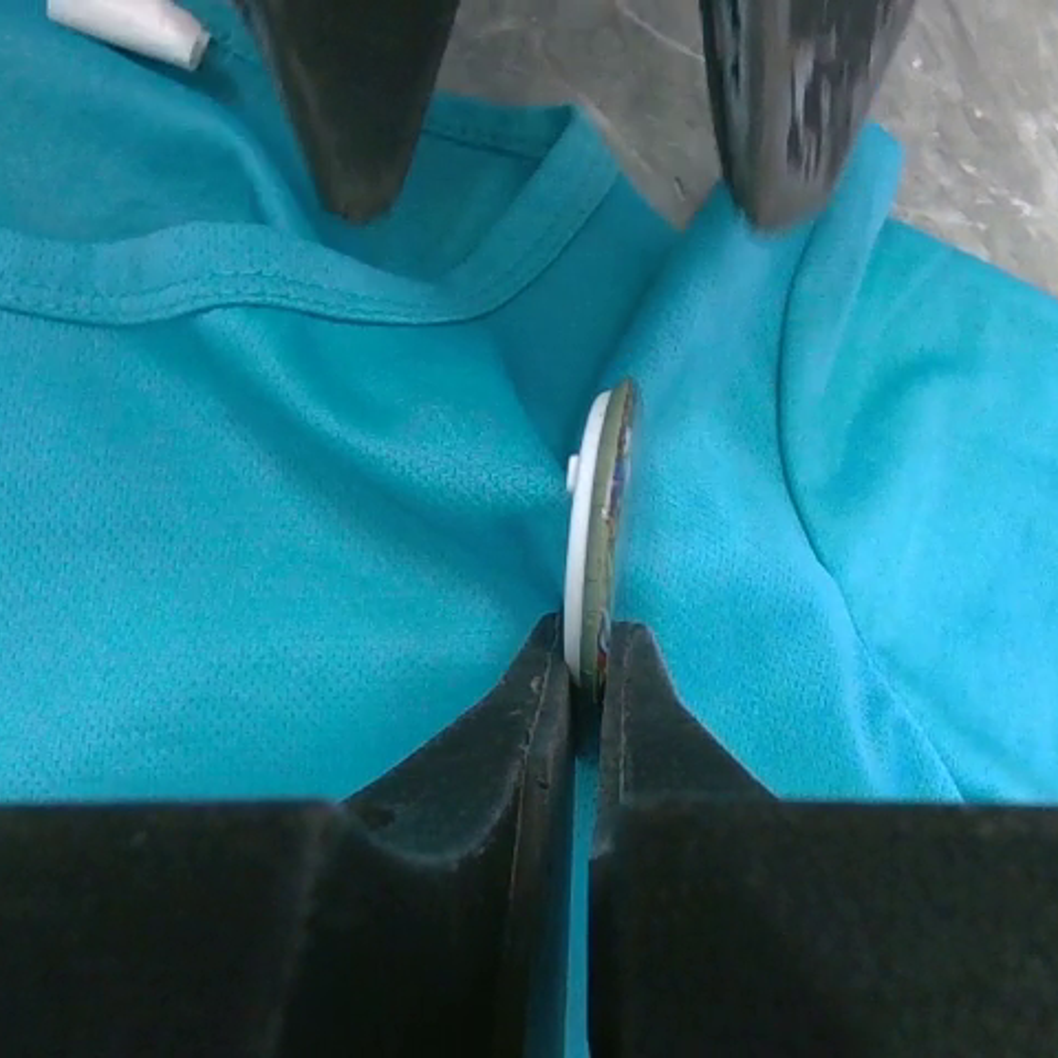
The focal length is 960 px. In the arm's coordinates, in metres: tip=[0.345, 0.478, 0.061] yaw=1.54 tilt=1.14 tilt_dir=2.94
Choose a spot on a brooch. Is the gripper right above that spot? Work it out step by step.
Brooch: at (602, 519)
Where the gripper would land: (530, 666)
Gap right in the picture ≈ -0.004 m
Gap up in the picture ≈ 0.016 m
Picture right, in the arm's axes = (cos(yaw), sin(yaw)) = (cos(1.54), sin(1.54)) = (0.031, 1.000)
Picture up, in the arm's axes = (-sin(yaw), cos(yaw)) = (-1.000, 0.031)
Move = gap right * picture right + gap up * picture up = -0.004 * (0.031, 1.000) + 0.016 * (-1.000, 0.031) = (-0.016, -0.004) m
Goal = tip + move = (0.345, 0.478) + (-0.016, -0.004) = (0.329, 0.474) m
Distance to move = sqrt((-0.016)^2 + (-0.004)^2) = 0.016 m
Lined up (within 0.02 m)? 0.016 < 0.02, so yes
